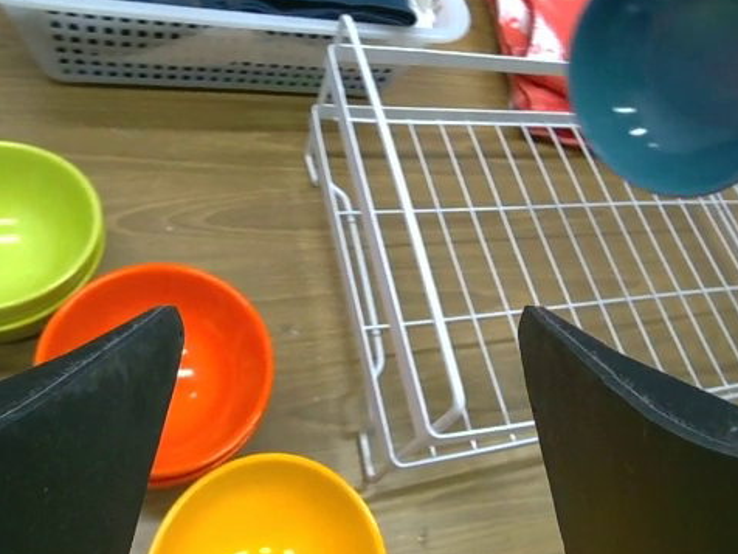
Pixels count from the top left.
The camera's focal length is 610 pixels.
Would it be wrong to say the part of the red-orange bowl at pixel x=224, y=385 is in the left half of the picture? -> no
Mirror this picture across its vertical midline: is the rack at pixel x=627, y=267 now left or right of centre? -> left
